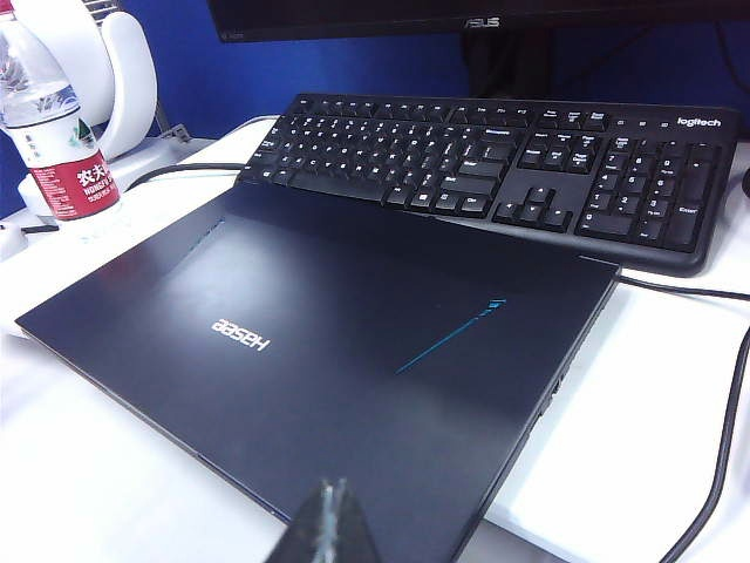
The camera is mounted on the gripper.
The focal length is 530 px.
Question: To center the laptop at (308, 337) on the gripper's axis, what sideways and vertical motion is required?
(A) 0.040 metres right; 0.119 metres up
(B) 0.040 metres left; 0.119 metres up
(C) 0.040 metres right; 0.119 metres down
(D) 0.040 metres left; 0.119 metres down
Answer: D

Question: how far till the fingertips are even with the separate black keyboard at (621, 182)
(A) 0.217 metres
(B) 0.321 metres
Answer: B

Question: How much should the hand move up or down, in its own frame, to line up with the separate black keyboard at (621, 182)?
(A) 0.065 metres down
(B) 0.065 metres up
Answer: A

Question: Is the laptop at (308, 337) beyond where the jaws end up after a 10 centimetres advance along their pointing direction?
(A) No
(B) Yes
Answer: B

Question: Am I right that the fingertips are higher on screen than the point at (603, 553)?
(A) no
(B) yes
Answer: B

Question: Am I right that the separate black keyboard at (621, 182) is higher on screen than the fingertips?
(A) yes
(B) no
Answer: A

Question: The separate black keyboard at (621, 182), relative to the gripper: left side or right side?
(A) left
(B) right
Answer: B

